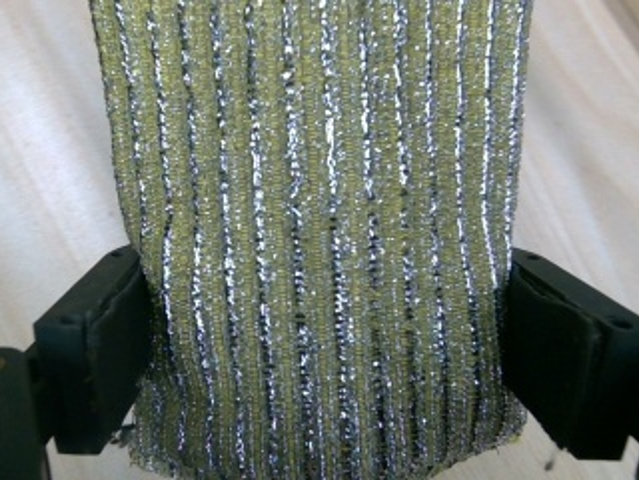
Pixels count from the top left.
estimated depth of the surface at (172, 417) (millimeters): 78
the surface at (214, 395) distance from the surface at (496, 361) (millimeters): 52
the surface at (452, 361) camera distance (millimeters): 81
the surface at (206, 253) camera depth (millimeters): 74
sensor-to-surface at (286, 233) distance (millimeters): 74
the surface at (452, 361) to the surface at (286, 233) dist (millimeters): 38
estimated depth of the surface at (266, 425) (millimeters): 78
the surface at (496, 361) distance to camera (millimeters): 83
